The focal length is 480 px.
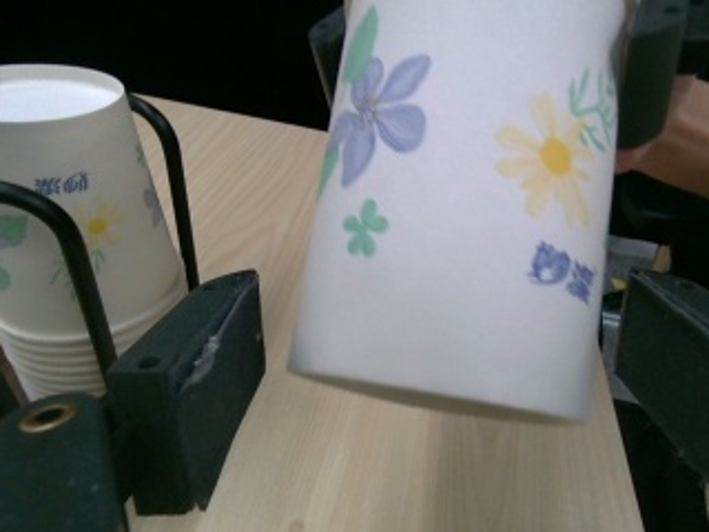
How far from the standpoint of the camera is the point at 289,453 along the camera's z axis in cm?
22.4

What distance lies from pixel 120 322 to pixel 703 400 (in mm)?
188

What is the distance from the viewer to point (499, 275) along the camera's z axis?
0.08 metres

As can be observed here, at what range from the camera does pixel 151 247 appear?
0.19 meters

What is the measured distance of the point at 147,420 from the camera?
0.07m

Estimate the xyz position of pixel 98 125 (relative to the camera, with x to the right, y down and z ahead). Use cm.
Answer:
(-8.0, -4.4, 15.8)

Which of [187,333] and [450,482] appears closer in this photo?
[187,333]

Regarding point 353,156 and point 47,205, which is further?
point 47,205

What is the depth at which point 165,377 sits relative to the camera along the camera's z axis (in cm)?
6.6

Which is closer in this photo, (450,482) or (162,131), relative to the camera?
(162,131)

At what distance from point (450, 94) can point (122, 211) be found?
13.0 centimetres

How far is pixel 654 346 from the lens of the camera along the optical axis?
0.08 meters

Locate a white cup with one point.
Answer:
[457, 209]

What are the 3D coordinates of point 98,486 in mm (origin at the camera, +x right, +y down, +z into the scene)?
(-27, 24, 53)

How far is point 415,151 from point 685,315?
0.180ft

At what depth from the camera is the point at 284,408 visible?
0.24 m

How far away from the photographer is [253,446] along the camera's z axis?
0.23 metres

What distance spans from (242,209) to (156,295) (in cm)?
19.2
